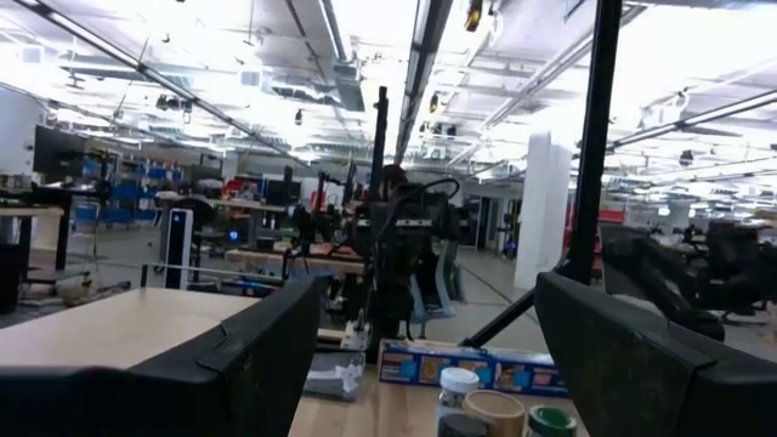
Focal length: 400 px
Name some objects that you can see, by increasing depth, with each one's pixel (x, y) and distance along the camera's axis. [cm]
clear plastic jar: [455, 382], 43.2 cm
blue cardboard box: [421, 363], 67.7 cm
black monitor: [56, 153], 407.7 cm
blue storage bin: [84, 213], 425.7 cm
blue storage bin: [112, 215], 439.9 cm
blue storage bin: [122, 192], 447.7 cm
blue storage bin: [153, 172], 459.8 cm

